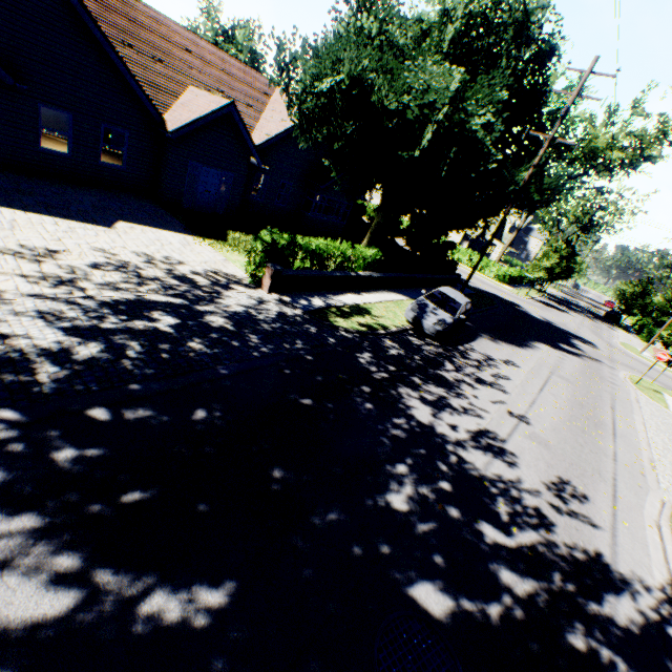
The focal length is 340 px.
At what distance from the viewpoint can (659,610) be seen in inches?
238

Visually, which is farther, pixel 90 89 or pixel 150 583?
pixel 90 89

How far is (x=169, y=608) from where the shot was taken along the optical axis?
3.55 meters

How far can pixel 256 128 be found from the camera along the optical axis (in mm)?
19906

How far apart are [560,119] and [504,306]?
14.9 meters

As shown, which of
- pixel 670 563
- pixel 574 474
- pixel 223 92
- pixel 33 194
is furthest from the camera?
pixel 223 92

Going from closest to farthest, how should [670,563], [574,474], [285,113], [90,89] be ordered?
[670,563] < [574,474] < [90,89] < [285,113]

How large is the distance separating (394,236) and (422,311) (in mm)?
16171

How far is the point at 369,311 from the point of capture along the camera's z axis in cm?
1372

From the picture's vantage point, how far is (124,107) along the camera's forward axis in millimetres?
14156

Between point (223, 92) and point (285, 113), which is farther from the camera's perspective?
point (285, 113)

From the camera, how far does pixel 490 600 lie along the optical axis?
499 cm

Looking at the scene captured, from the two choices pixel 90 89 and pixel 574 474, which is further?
pixel 90 89

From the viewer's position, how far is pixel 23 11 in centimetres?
1101

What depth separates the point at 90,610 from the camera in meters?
3.32

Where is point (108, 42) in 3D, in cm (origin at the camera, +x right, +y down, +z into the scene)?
(-841, -1086, 1243)

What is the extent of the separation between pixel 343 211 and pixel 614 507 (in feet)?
87.0

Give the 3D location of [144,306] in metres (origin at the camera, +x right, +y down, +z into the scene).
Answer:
(-4.68, -0.73, 8.20)

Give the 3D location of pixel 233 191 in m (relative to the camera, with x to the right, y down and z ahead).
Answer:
(-5.64, -7.96, 18.52)

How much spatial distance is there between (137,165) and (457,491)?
723 inches

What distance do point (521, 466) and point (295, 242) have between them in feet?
32.7

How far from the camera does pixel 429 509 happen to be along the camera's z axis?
19.8 ft

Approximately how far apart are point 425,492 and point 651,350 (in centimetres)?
4646
